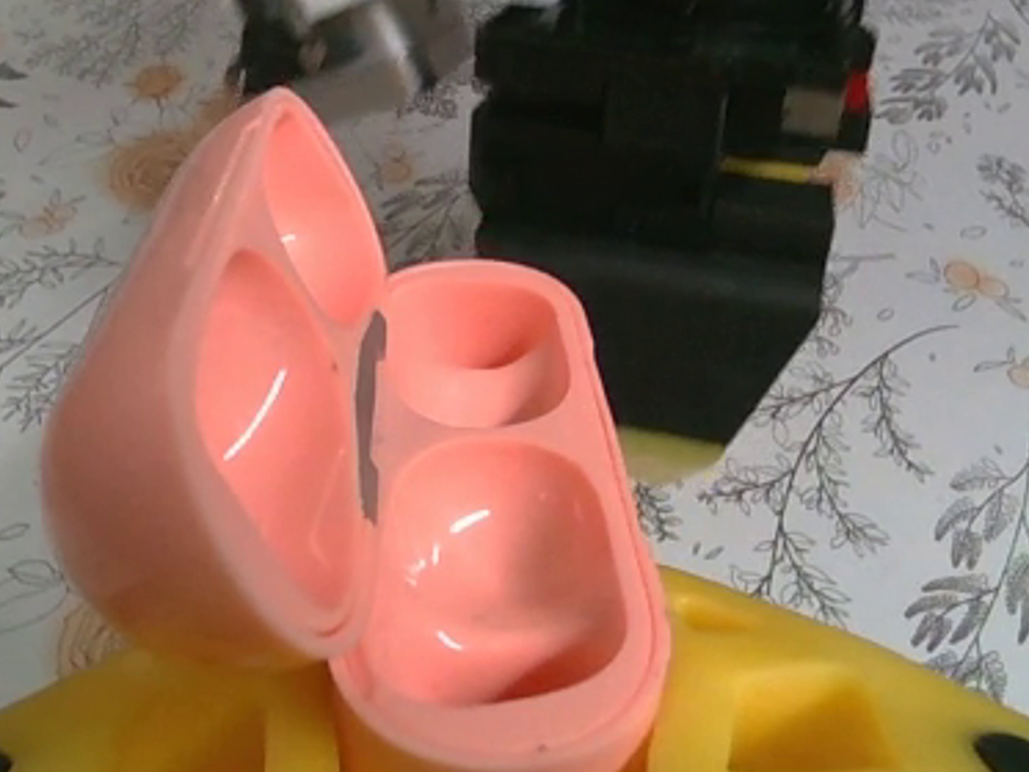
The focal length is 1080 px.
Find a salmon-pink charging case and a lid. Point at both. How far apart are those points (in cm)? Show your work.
Salmon-pink charging case: at (315, 456), depth ≈ 7.0 cm
Lid: at (205, 461), depth ≈ 5.3 cm
Offset across the image ≈ 0.4 cm
Depth offset = 7.0 − 5.3 = 1.7 cm
Distance = √(offset across the image² + depth offset²) = √(0.4² + 1.7²) = 1.7 cm
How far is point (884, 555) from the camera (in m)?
0.269
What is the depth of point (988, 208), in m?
0.374
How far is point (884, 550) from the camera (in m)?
0.270
